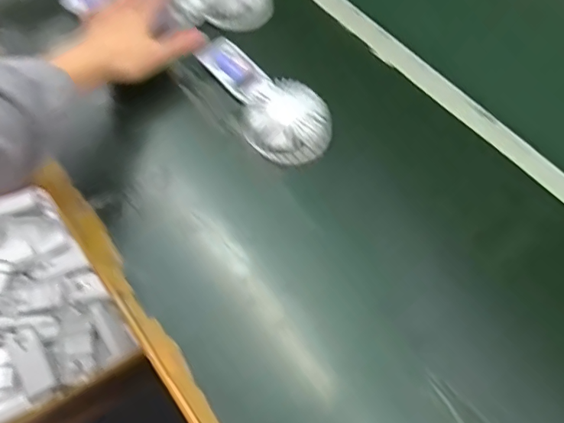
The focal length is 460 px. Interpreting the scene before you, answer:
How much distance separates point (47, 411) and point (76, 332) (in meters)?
0.11

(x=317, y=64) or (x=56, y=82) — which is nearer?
(x=56, y=82)

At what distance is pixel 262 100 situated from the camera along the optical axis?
491 mm

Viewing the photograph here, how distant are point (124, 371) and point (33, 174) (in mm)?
311

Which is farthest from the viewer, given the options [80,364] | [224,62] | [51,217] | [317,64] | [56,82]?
[51,217]

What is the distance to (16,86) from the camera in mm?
393

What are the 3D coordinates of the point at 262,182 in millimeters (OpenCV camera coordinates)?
(-23, -34, 541)

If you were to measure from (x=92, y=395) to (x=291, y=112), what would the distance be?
44.4 cm

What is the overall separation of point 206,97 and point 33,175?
0.710 ft

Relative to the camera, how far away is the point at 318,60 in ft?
1.97

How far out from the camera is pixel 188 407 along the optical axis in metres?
0.40

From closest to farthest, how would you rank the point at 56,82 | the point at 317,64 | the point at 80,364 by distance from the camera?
the point at 56,82 → the point at 317,64 → the point at 80,364

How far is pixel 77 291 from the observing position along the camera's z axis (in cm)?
68.1

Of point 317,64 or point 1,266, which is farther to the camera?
point 1,266

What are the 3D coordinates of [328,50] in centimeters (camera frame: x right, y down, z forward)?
(6.0, -21.1, 59.5)

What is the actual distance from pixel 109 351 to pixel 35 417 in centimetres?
14.2

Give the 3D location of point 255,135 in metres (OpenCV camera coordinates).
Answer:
(-0.028, -0.080, 0.479)

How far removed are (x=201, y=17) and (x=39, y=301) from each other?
19.29 inches

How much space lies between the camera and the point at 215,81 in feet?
1.77

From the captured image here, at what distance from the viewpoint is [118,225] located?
19.20 inches

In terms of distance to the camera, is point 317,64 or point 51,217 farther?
point 51,217

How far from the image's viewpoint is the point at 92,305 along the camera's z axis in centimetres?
68.7

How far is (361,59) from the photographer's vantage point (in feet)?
1.87
